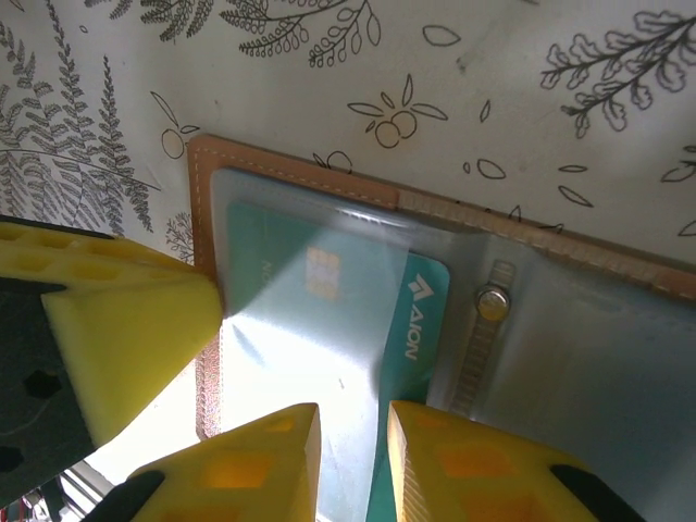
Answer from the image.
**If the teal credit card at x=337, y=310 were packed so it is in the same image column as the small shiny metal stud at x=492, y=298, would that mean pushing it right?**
yes

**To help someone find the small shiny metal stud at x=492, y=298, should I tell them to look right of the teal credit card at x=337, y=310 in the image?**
yes

